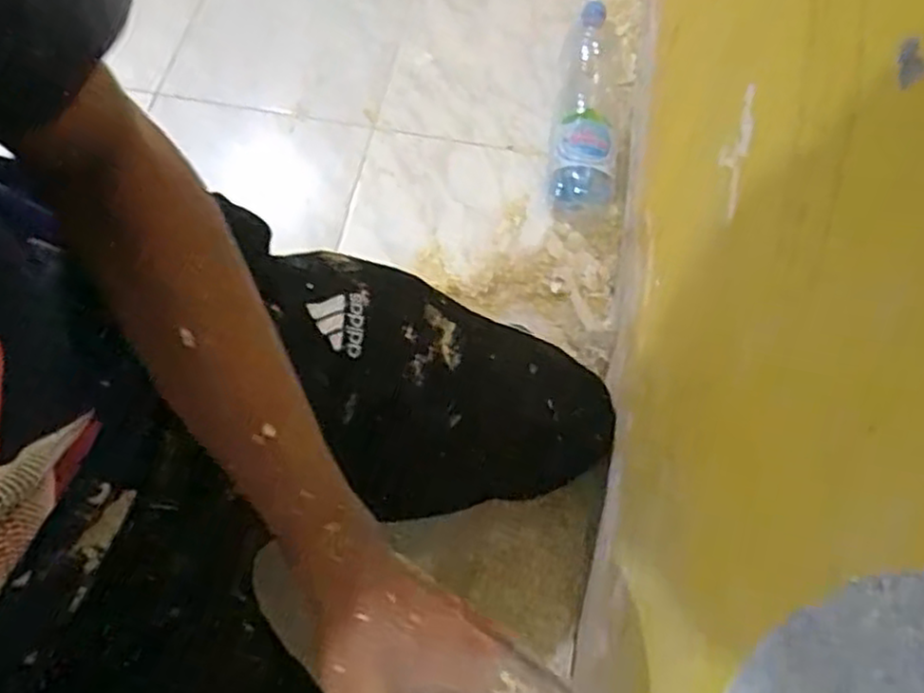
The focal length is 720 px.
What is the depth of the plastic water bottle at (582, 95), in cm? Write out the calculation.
Edge pixels: (589, 0), (580, 217)
Real size: about 28.6 cm
Size in pixels = sqrt((589 - 580)^2 + (217 - 0)^2) = 217 px
Distance = focal length * real size / size in pixels = 720 * 28.6 / 217 = 94.9 cm
